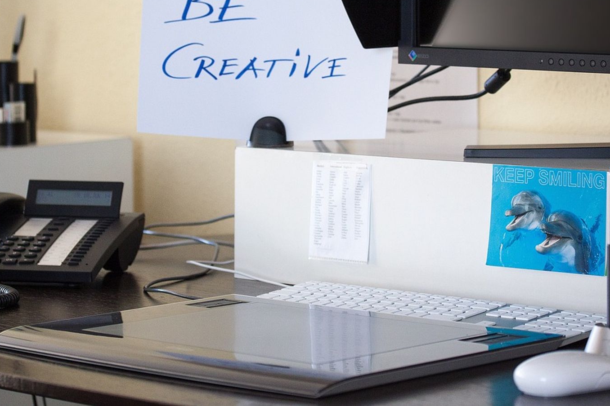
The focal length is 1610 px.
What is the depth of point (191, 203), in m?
2.579
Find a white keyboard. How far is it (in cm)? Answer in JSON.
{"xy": [442, 308], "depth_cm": 167.2}
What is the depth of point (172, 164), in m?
2.604
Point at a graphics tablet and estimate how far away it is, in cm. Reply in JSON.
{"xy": [274, 344], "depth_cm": 153.4}
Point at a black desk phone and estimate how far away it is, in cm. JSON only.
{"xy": [25, 242], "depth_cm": 191.1}
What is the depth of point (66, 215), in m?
1.975
